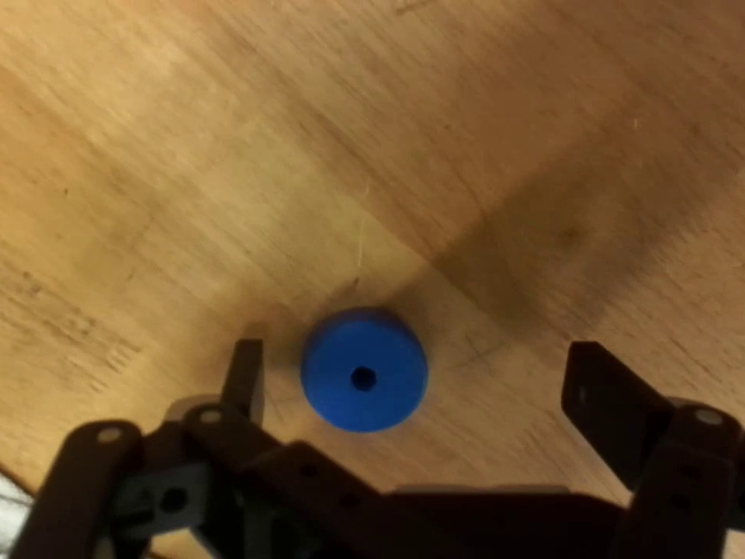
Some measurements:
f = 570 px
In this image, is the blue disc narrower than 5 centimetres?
yes
